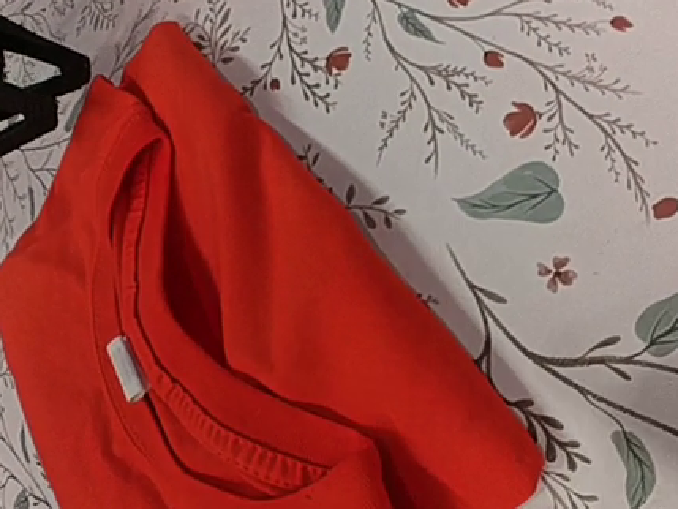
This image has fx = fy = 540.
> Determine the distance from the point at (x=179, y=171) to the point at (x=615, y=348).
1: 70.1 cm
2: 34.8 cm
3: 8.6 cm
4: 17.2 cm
4
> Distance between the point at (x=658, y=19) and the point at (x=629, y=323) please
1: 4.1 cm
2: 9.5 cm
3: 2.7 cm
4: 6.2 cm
2
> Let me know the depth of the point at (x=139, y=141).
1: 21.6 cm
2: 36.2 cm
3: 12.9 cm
1
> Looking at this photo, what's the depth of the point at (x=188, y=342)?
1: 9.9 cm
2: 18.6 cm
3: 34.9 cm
2
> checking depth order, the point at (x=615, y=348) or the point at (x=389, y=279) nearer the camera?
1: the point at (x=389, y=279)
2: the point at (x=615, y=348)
2
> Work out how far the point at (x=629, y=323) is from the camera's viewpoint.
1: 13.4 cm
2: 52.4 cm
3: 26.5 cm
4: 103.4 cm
1
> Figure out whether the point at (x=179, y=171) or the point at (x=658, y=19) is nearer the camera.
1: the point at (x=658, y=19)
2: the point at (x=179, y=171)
1
